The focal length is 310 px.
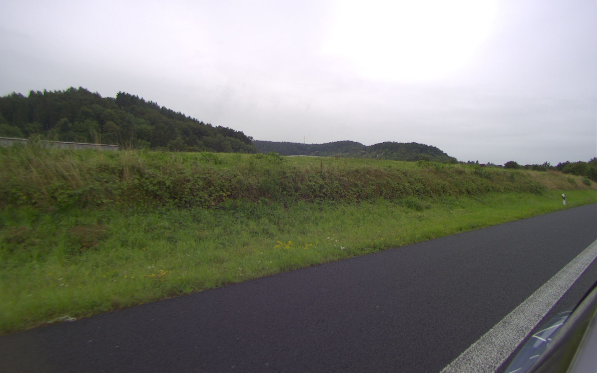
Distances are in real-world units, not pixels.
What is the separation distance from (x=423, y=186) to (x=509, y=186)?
14.4 metres

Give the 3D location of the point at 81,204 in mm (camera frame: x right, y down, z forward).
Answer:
(-5127, 494, 7419)

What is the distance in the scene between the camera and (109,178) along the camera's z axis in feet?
27.3

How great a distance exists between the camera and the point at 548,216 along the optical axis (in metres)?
14.9

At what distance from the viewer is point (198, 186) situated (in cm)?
946

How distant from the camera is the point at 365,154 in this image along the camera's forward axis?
2639 cm

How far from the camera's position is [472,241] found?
26.8 feet

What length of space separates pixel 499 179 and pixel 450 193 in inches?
451

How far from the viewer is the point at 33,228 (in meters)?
6.26

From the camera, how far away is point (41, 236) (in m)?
6.18

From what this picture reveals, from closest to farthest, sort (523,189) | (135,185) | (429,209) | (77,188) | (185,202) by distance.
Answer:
(77,188), (135,185), (185,202), (429,209), (523,189)

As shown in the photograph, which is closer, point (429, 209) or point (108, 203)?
point (108, 203)

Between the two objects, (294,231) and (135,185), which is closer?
(135,185)

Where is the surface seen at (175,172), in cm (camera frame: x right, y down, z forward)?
(-360, -30, 934)

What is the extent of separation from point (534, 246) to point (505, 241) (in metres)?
0.63

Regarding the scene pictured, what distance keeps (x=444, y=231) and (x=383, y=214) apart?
3.27 m

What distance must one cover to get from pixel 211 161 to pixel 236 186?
2525mm

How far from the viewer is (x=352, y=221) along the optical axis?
36.3 ft

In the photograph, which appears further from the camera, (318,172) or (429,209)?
(429,209)

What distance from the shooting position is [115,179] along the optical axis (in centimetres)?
828

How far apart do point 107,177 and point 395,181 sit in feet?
44.3

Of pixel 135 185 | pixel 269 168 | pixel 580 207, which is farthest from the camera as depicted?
pixel 580 207

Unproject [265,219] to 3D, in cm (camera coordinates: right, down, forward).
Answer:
(-88, 108, 938)
